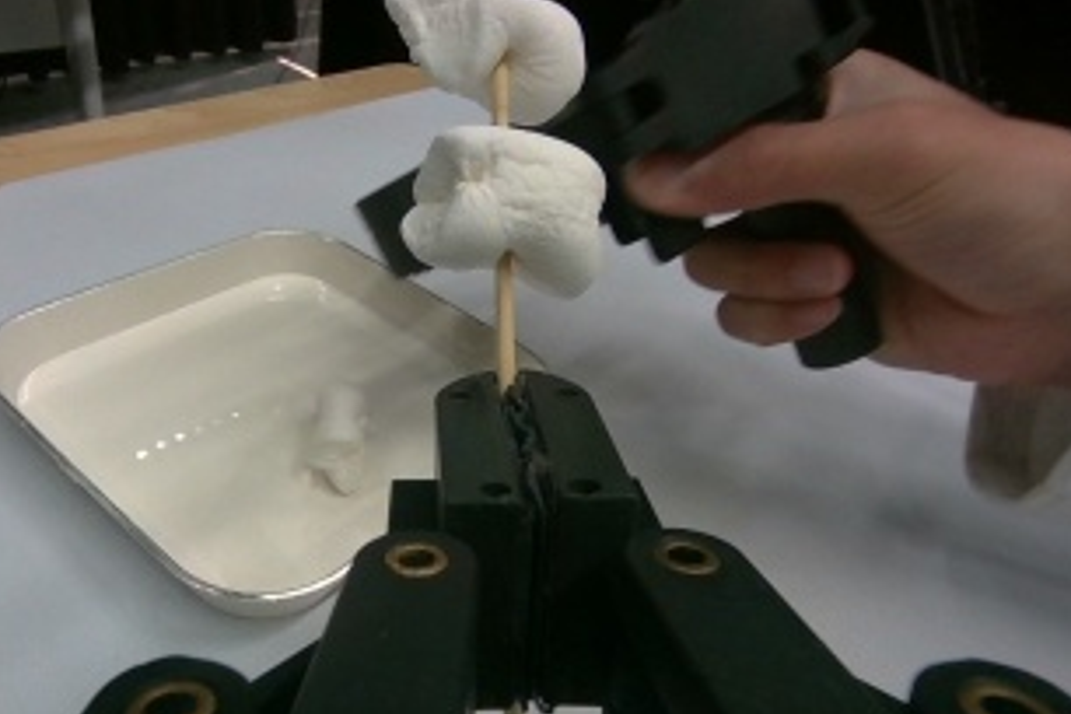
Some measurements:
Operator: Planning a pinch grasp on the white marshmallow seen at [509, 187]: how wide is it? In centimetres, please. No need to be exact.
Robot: I'd estimate 2 cm.
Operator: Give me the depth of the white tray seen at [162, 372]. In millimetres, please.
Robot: It's about 266 mm away.
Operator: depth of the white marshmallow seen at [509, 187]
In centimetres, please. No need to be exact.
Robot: 12 cm from the camera.
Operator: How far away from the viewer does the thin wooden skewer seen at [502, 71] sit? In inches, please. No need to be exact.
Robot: I'd say 6 in.
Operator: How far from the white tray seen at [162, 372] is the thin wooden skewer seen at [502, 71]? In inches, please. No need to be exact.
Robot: Somewhere around 7 in.
